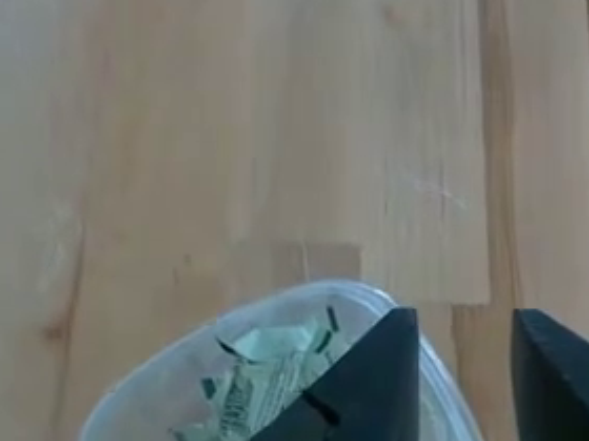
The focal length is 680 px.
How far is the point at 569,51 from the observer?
24.7cm

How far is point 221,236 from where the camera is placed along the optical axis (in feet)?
0.752

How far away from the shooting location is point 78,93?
0.800 ft

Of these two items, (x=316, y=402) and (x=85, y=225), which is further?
(x=85, y=225)

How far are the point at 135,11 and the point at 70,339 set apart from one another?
114 millimetres

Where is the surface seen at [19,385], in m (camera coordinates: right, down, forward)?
(-0.079, 0.049, 0.218)

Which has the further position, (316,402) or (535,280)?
(535,280)

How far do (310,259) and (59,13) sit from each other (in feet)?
0.399

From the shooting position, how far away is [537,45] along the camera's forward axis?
248 mm

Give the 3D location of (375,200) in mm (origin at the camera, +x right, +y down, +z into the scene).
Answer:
(28, -7, 232)

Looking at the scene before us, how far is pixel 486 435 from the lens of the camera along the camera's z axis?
0.689ft

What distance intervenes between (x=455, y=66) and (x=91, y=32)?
127mm

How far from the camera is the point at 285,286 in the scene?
0.736 ft

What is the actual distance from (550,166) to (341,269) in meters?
0.083

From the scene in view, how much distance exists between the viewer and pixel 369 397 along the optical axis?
0.242 feet

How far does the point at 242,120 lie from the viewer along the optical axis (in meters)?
0.240

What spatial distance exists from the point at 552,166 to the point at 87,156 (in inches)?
6.20

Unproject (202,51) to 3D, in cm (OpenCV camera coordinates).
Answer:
(-3.0, -5.9, 24.8)

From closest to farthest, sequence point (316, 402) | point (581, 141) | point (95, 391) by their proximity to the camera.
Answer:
1. point (316, 402)
2. point (95, 391)
3. point (581, 141)

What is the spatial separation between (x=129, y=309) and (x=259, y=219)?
4.9 cm

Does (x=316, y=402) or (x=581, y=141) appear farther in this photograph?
(x=581, y=141)

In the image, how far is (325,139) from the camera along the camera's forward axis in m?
0.238

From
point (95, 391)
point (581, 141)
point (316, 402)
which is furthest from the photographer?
point (581, 141)
